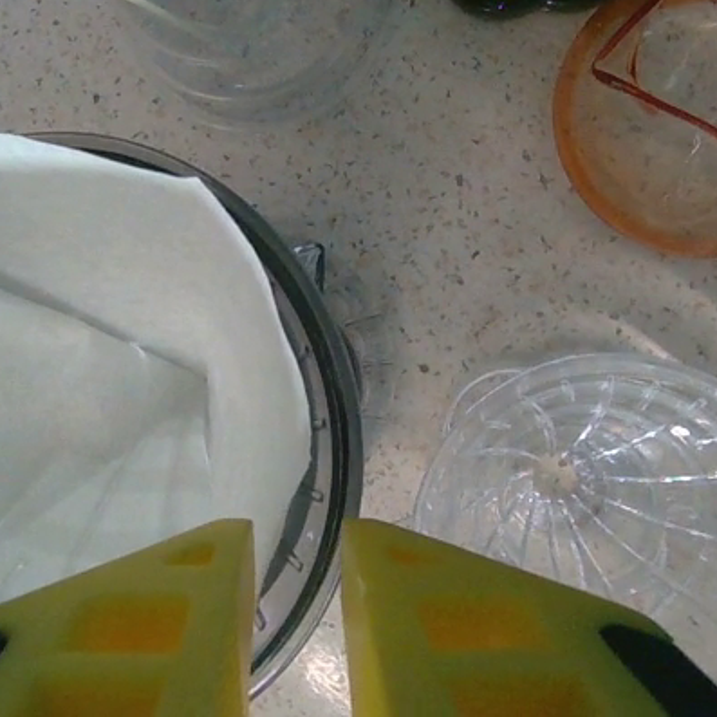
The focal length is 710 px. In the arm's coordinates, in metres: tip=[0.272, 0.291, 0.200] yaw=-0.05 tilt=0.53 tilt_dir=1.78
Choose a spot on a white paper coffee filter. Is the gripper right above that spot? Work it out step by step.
White paper coffee filter: pixel (49, 383)
Where the gripper would land: (318, 507)
Gap right in the picture ≈ -0.060 m
Gap up in the picture ≈ 0.019 m
Picture right, in the arm's axes = (cos(yaw), sin(yaw)) = (cos(-0.05), sin(-0.05)) = (0.999, -0.050)
Picture up, in the arm's axes = (-sin(yaw), cos(yaw)) = (0.050, 0.999)
Move = gap right × picture right + gap up × picture up = -0.060 × (0.999, -0.050) + 0.019 × (0.050, 0.999) = (-0.059, 0.022) m
Goal = tip + move = (0.272, 0.291) + (-0.059, 0.022) = (0.213, 0.313) m
Distance to move = √((-0.059)² + 0.022²) = 0.063 m
Lined up (within 0.02 m)? 0.063 ≥ 0.02, so no
